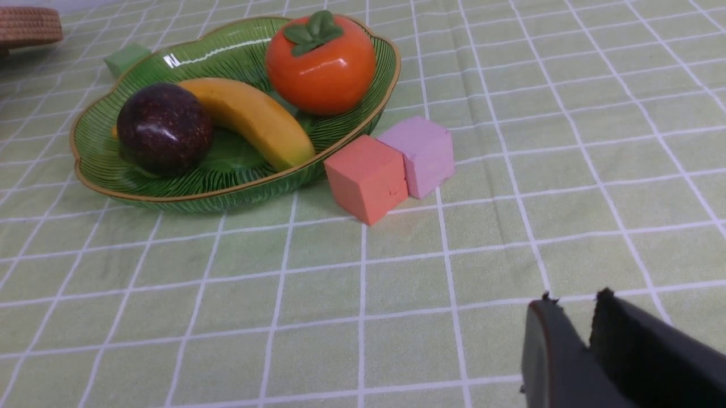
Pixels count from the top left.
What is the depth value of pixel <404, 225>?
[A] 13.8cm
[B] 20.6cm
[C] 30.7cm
C
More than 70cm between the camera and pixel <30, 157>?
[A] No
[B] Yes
A
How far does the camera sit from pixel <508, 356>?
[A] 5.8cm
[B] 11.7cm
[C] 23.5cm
C
